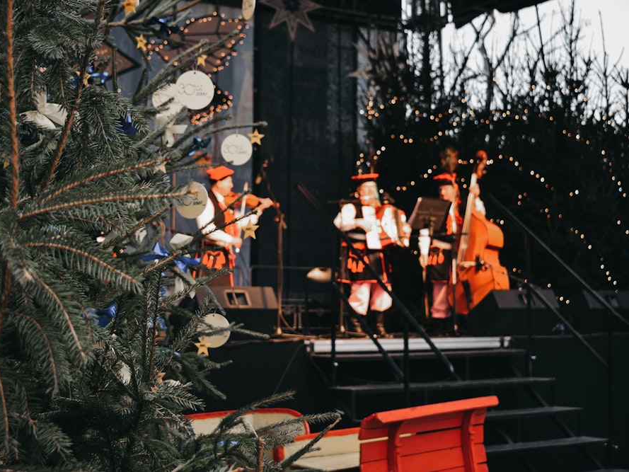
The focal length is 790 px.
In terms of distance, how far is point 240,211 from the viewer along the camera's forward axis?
7.58 m

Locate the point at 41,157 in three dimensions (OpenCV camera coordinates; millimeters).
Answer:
(-417, -120, 1202)

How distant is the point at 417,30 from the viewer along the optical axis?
1119 cm

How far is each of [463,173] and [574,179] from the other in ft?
4.94

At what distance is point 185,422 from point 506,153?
29.0ft

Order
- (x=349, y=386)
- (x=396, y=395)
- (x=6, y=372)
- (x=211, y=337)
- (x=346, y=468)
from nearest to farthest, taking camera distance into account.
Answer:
(x=6, y=372) < (x=211, y=337) < (x=346, y=468) < (x=349, y=386) < (x=396, y=395)

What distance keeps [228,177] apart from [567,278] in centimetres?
416

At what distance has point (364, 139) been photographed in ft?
37.7

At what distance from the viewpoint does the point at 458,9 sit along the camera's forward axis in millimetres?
11297

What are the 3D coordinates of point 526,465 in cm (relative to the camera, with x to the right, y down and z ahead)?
(150, 163, 560)

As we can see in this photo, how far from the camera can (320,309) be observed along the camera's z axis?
32.0ft

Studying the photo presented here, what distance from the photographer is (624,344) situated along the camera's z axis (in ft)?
23.4

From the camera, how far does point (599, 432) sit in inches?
265

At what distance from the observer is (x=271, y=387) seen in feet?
18.2

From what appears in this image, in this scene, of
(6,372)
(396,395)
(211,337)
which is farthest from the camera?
(396,395)

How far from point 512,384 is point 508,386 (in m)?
0.39

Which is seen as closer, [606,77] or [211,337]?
[211,337]

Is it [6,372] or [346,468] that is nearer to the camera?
[6,372]

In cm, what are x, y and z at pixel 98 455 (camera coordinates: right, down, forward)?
(-36, 36, 130)

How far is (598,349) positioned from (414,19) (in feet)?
19.4

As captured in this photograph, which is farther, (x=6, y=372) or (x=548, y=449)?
(x=548, y=449)

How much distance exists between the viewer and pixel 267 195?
10412 mm

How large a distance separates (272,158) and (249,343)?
219 inches
